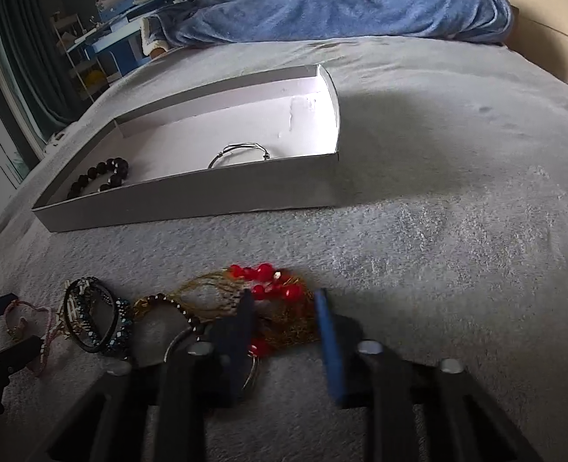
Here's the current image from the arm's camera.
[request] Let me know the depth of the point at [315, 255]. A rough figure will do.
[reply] Approximately 14 centimetres
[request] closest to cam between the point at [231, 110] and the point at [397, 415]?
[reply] The point at [397, 415]
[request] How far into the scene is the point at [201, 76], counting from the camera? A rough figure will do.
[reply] Approximately 48 centimetres
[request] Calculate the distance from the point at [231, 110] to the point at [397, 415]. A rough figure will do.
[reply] Approximately 31 centimetres
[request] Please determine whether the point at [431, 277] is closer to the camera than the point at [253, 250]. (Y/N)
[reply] Y
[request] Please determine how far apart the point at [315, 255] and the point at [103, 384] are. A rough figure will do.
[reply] Approximately 11 centimetres
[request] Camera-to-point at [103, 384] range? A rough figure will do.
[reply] Approximately 5 centimetres
